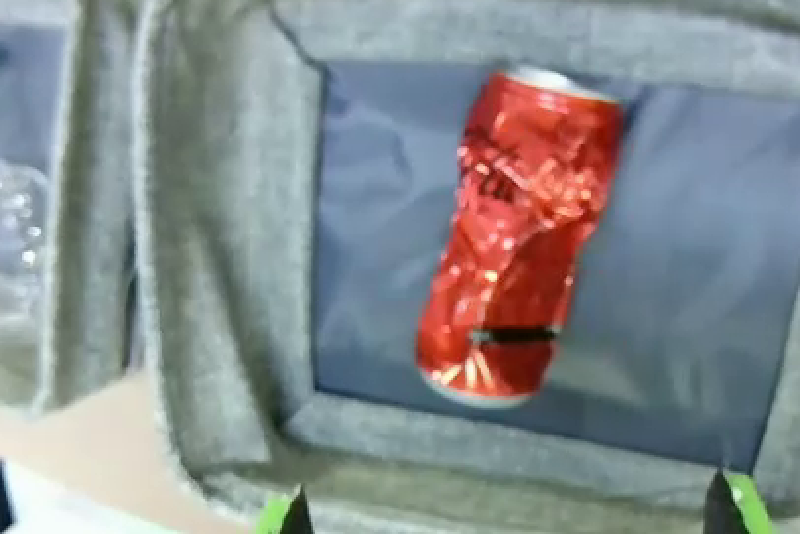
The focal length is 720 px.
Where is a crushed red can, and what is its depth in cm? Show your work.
Position in the image: (513, 233)
Opposite edges: (472, 398), (559, 80)
Size in the image = √((559 - 472)² + (398 - 80)²) = 330 px
Real size ≈ 12.1 cm
Distance from the camera = focal length · real size / size in the image = 720 · 12.1 / 330 = 26.4 cm
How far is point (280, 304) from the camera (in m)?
0.324
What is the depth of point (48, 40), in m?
0.335
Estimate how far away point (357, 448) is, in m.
0.338
